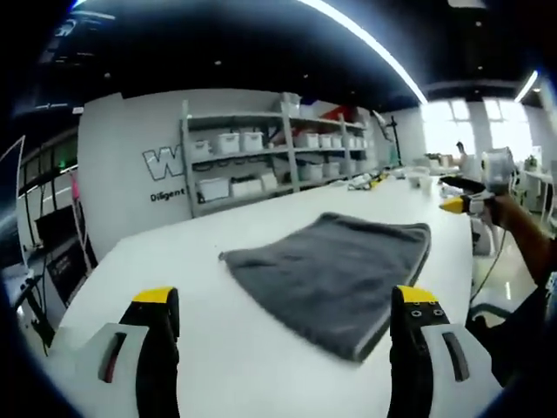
Query: At what distance from the camera does the surface at (x=171, y=176) appear?
Result: Approx. 229 centimeters
Query: distance camera the surface at (x=238, y=192)
Result: Approx. 258 centimeters
Query: Tell me the distance from the camera to the surface at (x=169, y=157).
Result: Approx. 225 centimeters
Query: Check whether the distance from the camera to the surface at (x=328, y=64) is below 400 centimeters.
Result: Yes
Query: Compute the depth of the surface at (x=222, y=237) in camera coordinates.
Result: Approx. 62 centimeters
Query: Verify: the surface at (x=383, y=124) has smaller depth from the camera than the surface at (x=218, y=127).
Result: Yes
Query: How distant is the surface at (x=222, y=237) from the surface at (x=171, y=176)?
Result: Approx. 224 centimeters
